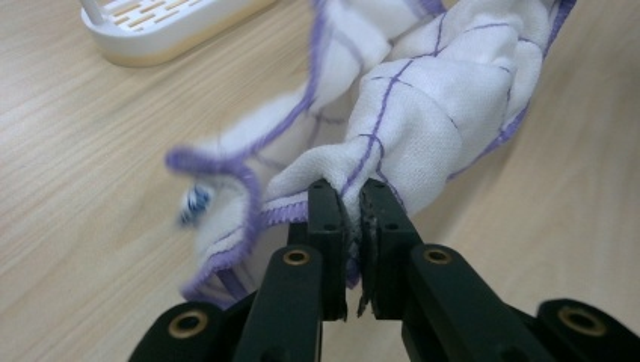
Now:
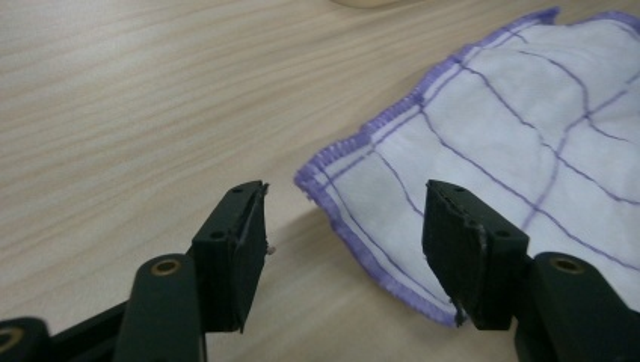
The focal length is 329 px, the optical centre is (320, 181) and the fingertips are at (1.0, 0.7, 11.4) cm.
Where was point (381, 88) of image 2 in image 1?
[181, 134]
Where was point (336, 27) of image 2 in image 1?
[134, 91]
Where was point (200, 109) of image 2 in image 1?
out of view
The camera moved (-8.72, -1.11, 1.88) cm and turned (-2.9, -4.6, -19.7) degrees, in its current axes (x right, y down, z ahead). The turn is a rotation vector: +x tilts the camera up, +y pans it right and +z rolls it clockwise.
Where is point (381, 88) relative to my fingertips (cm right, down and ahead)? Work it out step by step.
Same point in image 1: (181, 134)
Lens distortion: small
Corrected for the turn = (181, 134) rotated by (2.9, 4.6, 19.7) degrees = (235, 80)
Shift in x = 235 - 381 = -146 px
Pixels from centre = 235 - 320 = -85 px
Depth = (focal length × move right - pixels from centre × move ahead) / shift = (329 × (-8.72) - (-85) × 1.88) / (-146) = (-2868.88 - (-159.8)) / (-146) = -2709.08 / (-146) = 18.6 cm
Right of the camera = (x - centre x) × depth / focal length = (381 - 320) × 18.6 / 329 = 3.4 cm
Down from the camera = (y - centre y) × depth / focal length = (88 - 181) × 18.6 / 329 = -5.3 cm
Offset = (right, down, depth) - fingertips = (3.4, -5.3, 18.6) - (1.0, 0.7, 11.4) = (2.4, -6.0, 7.2) cm
Is that point where the fingertips would close? no
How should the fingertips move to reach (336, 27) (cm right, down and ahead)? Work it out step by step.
Same point in image 1: (134, 91)
Lens distortion: small
Corrected for the turn = (134, 91) rotated by (2.9, 4.6, 19.7) degrees = (206, 24)
Shift in x = 206 - 336 = -130 px
Pixels from centre = 206 - 320 = -114 px
Depth = (focal length × move right - pixels from centre × move ahead) / shift = (329 × (-8.72) - (-114) × 1.88) / (-130) = (-2868.88 - (-214.32)) / (-130) = -2654.56 / (-130) = 20.4 cm
Right of the camera = (x - centre x) × depth / focal length = (336 - 320) × 20.4 / 329 = 1.0 cm
Down from the camera = (y - centre y) × depth / focal length = (27 - 181) × 20.4 / 329 = -9.5 cm
Offset = (right, down, depth) - fingertips = (1.0, -9.5, 20.4) - (1.0, 0.7, 11.4) = (0.0, -10.2, 9.0) cm
Is that point where the fingertips would close? no
